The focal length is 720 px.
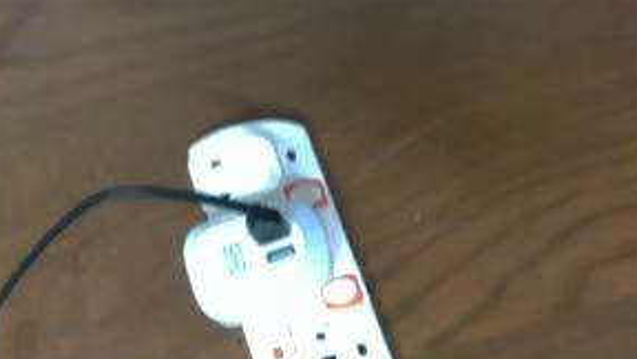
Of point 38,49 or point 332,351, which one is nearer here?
point 332,351

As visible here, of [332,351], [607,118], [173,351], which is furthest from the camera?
[607,118]

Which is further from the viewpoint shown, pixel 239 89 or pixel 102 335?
pixel 239 89

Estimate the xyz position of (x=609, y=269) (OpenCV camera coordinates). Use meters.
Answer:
(0.144, 0.047, 0.394)

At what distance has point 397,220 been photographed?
1.332 feet

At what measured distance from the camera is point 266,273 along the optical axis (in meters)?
0.34

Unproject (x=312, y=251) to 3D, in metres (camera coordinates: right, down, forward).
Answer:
(-0.004, 0.034, 0.342)

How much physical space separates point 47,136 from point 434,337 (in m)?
0.26

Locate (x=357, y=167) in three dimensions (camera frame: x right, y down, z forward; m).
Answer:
(0.020, -0.006, 0.416)

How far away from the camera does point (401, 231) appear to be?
1.323 ft

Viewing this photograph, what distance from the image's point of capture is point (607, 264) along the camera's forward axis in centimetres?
39.5

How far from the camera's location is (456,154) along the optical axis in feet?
1.37

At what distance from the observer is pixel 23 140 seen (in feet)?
1.40

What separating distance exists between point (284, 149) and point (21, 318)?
17.9cm

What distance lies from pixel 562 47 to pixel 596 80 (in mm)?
26

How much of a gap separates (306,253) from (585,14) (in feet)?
0.73

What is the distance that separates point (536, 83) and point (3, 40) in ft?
1.07

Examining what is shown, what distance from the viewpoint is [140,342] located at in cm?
38.2

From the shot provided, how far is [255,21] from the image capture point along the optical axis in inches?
17.73

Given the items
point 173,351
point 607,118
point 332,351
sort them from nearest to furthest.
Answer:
point 332,351
point 173,351
point 607,118

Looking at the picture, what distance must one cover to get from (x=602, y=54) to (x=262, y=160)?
7.80 inches

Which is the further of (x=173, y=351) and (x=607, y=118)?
(x=607, y=118)

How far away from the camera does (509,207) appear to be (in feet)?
1.34
